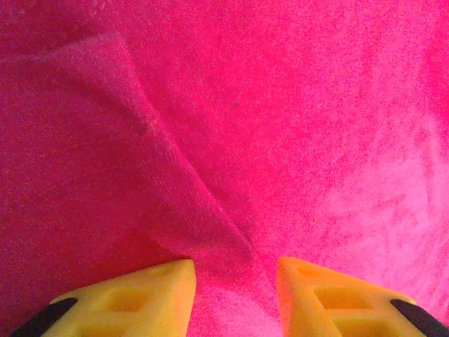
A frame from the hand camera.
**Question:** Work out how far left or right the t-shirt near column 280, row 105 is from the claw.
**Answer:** right 16 millimeters

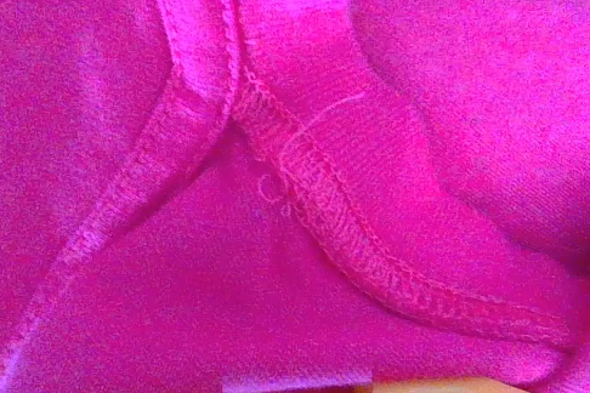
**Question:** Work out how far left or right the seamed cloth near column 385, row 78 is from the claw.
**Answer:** right 15 millimeters

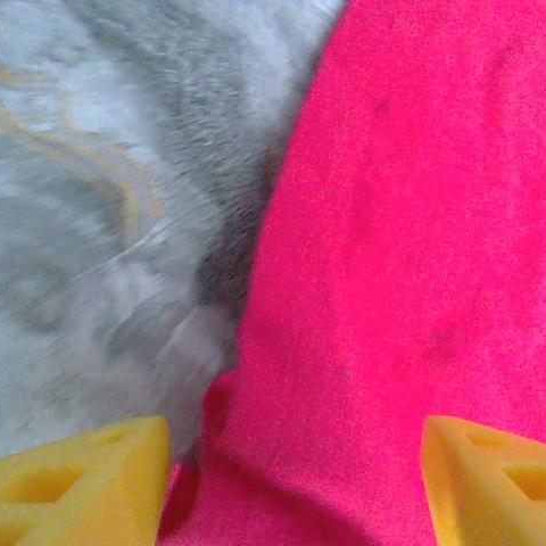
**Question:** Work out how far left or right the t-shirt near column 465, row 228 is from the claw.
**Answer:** right 57 millimeters

